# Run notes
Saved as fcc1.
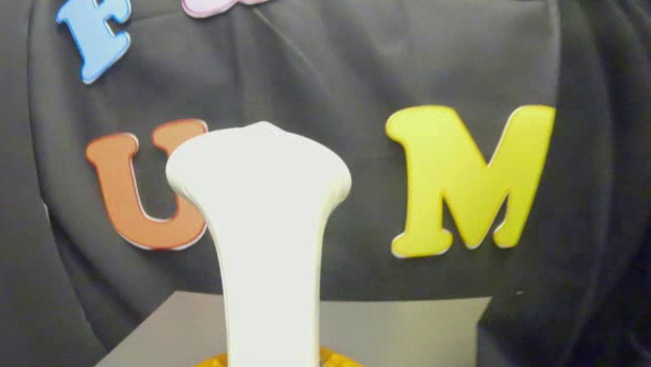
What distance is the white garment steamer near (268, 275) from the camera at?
11.6cm
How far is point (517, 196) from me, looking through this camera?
58.5cm
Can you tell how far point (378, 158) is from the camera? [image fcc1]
60.4cm
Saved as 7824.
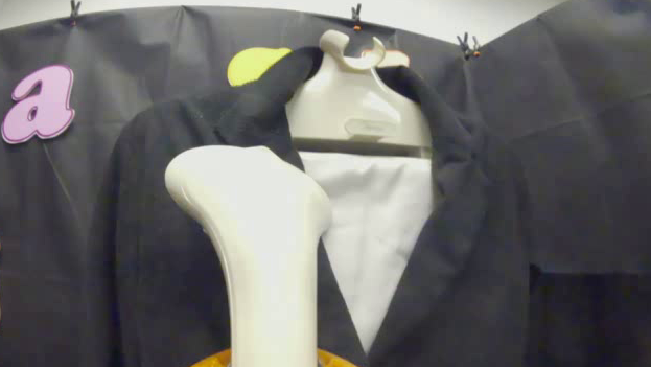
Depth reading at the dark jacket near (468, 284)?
24.0cm
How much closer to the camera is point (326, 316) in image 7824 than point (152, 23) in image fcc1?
35.7cm
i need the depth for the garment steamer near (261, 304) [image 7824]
10.8cm
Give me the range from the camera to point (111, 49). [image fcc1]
55.1cm
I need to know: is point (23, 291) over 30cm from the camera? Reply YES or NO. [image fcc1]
YES
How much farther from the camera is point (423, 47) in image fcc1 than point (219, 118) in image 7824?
32.1cm
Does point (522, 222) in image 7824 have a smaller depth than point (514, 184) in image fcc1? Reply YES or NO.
YES
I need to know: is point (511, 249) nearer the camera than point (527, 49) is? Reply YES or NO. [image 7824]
YES
